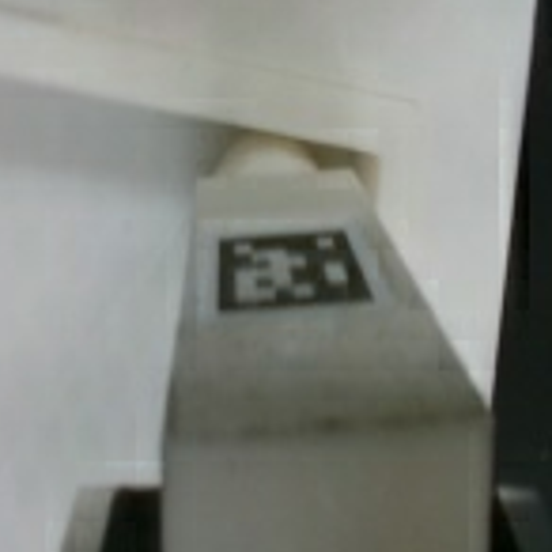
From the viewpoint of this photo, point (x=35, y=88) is 134 millimetres away.
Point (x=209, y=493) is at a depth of 61 millimetres.
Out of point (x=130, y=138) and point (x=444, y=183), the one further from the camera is point (x=130, y=138).
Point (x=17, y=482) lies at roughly 149 millimetres from the camera.
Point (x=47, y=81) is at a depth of 109 millimetres.
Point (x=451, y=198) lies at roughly 116 millimetres from the camera.
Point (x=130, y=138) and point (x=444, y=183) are 70 millimetres apart.
